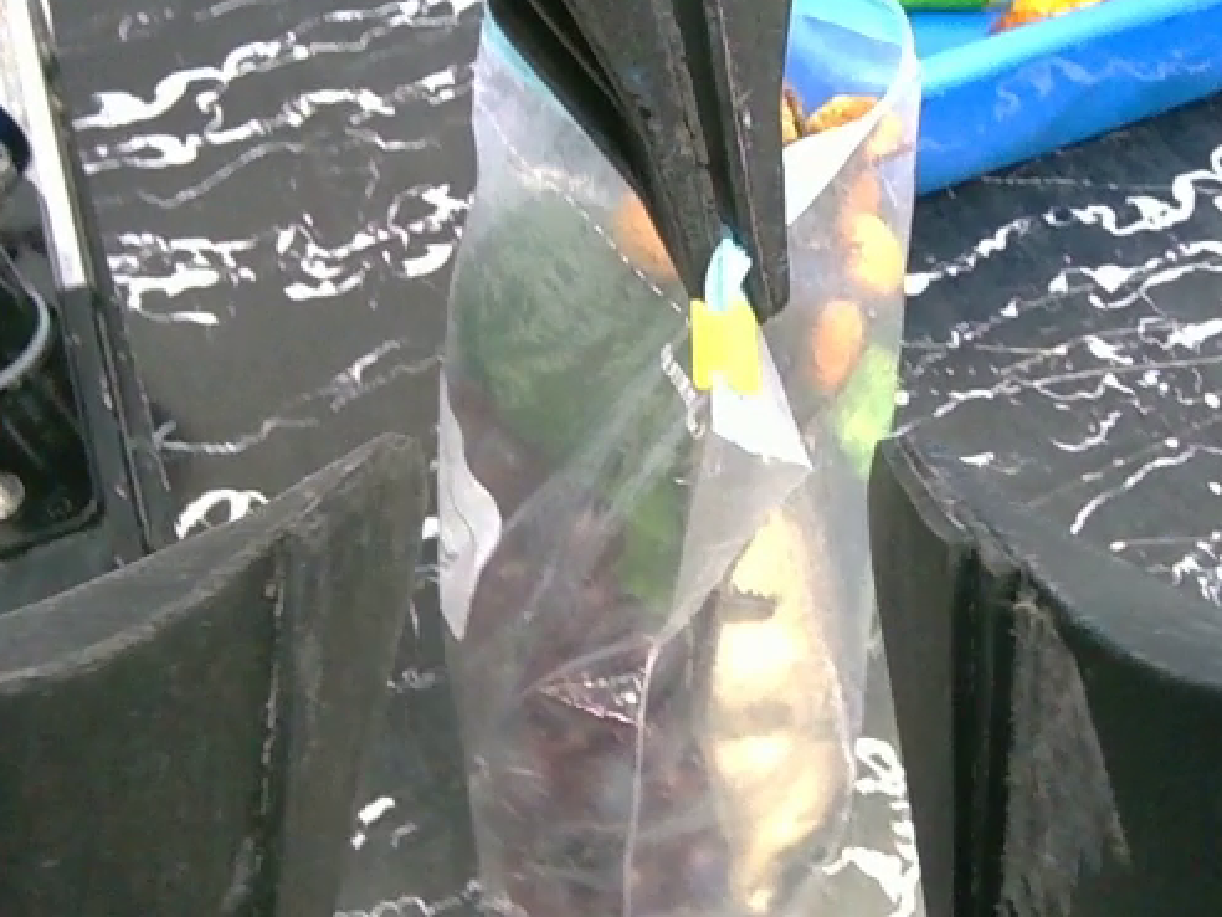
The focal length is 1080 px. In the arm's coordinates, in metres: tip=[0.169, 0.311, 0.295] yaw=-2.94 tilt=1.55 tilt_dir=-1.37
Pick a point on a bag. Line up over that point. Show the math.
Bag: pixel (612, 525)
Spot straight below the gripper: (611, 893)
Offset right in the image ≈ -0.004 m
Offset up in the image ≈ 0.025 m
Image right, in the arm's axes = (cos(yaw), sin(yaw)) = (cos(-2.94), sin(-2.94)) = (-0.980, -0.200)
Image up, in the arm's axes = (-sin(yaw), cos(yaw)) = (0.200, -0.980)
Move = offset right × image right + offset up × image up = -0.004 × (-0.980, -0.200) + 0.025 × (0.200, -0.980) = (0.009, -0.024) m
Target = tip + move = (0.169, 0.311) + (0.009, -0.024) = (0.178, 0.287) m
Distance to move = √(0.009² + (-0.024)²) = 0.026 m
Lined up before moving (within 0.02 m)? 0.026 ≥ 0.02, so no
